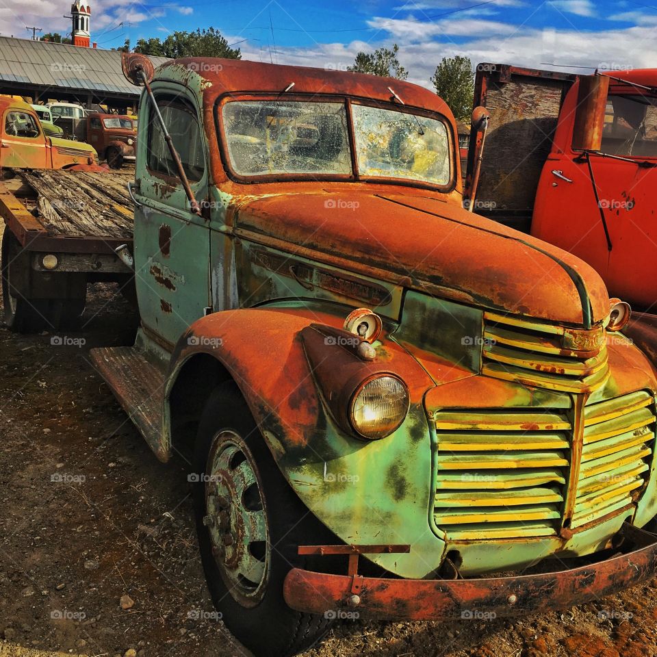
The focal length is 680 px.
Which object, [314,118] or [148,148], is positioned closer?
[314,118]

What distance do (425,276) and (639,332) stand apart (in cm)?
108

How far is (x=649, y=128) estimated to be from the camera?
432cm

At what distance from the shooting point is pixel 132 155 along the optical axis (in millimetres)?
18438

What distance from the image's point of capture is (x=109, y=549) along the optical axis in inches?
115

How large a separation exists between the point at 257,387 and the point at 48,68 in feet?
113

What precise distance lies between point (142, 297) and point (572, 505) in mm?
2857

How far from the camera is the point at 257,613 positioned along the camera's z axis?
2219mm

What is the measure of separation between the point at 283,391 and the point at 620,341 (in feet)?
4.72

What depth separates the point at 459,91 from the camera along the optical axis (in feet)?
114

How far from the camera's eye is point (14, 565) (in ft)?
9.10

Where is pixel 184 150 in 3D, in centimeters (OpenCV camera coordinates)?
(-72, -89, 339)

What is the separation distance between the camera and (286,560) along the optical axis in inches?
80.5

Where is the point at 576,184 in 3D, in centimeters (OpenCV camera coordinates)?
(163, -95, 443)

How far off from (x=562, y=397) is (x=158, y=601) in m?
1.70

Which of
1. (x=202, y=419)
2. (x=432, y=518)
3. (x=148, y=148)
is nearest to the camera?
(x=432, y=518)

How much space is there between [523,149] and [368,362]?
3.47 meters

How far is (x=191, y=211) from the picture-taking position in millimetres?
3268

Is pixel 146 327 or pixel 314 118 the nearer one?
pixel 314 118

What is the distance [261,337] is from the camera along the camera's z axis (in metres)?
2.28

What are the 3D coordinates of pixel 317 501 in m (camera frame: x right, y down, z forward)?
(-0.03, 0.50, 1.96)

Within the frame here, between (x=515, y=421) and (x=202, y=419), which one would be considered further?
(x=202, y=419)

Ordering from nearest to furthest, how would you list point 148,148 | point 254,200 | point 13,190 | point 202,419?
point 202,419 → point 254,200 → point 148,148 → point 13,190
